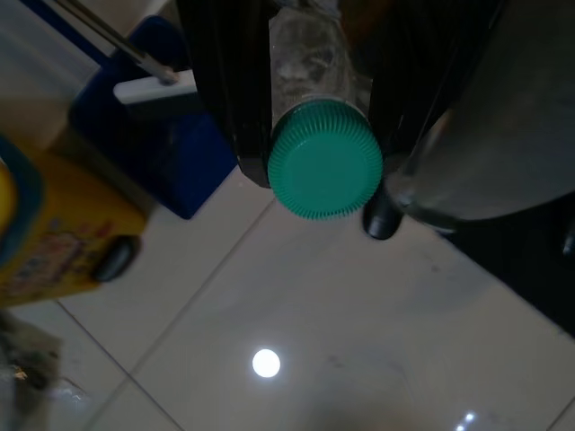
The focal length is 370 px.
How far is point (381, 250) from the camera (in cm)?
57.1
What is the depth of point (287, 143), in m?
0.081
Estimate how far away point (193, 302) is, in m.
0.611
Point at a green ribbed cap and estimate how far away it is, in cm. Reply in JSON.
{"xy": [326, 163], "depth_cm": 8.4}
